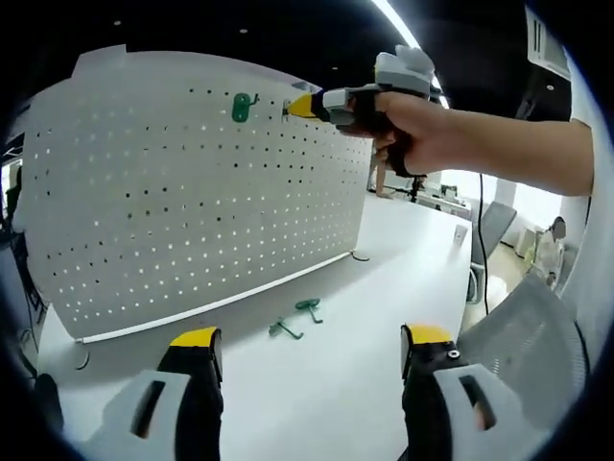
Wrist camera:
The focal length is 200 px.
- What margin of depth does point 404,270 have over point 200,95, in inches?
- 12.8 inches.
- Are the camera and point 446,304 more than 24 inches apart? Write 1 for yes and 0 for no.
- 0
- Could you estimate how far point 150,343 is from the camera, in inches?
- 7.8 inches.
- Which is nearer to the camera, would you say: point 273,181 or point 202,140?
- Point 202,140.
- Give me the range from the camera to point 321,117. (in inches)
- 8.8 inches.
- What distance separates point 446,304 from point 150,343, in inches?
- 22.5 inches.
